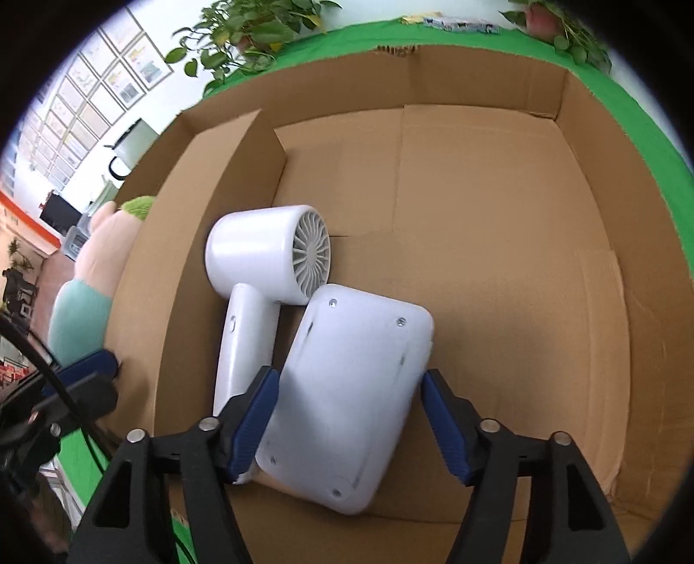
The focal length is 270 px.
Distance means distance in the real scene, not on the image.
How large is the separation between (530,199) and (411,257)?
10.5 cm

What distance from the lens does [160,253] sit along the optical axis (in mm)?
126

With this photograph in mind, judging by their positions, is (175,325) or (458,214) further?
(458,214)

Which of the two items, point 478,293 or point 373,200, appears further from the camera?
point 373,200

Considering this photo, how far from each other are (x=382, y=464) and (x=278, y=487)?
0.253 ft

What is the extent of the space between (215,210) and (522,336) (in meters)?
0.193

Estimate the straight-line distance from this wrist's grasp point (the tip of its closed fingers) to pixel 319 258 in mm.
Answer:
65

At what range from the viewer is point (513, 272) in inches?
5.51

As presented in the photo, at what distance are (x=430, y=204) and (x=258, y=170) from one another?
13.1 cm

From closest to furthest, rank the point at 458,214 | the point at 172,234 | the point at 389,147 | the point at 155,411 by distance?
the point at 155,411
the point at 172,234
the point at 458,214
the point at 389,147

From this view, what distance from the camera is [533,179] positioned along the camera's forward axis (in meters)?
0.157

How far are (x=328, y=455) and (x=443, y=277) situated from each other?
4.48 inches

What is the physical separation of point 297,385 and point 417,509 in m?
0.096

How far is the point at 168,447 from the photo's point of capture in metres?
0.062

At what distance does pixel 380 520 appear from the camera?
10.6cm

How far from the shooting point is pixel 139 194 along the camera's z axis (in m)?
0.206

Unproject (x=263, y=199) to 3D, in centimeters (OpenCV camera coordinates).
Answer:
(-6.8, -7.8, 19.2)

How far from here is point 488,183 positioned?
0.166m

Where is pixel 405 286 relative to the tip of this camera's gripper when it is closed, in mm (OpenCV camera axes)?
(32, -44, 25)

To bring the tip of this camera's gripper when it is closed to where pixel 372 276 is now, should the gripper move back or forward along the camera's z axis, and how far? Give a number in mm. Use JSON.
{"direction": "forward", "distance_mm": 33}

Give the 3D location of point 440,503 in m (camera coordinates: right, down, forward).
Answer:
(0.048, 0.109, 0.105)

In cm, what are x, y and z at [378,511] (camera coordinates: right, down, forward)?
(1.5, 11.6, 11.1)

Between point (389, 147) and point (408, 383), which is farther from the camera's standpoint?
point (389, 147)

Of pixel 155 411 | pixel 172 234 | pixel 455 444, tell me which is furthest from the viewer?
pixel 172 234

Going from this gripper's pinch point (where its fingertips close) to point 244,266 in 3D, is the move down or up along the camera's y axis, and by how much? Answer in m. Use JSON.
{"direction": "up", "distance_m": 0.054}

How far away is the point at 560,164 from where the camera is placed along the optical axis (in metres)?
0.155

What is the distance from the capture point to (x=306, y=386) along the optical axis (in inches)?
4.24
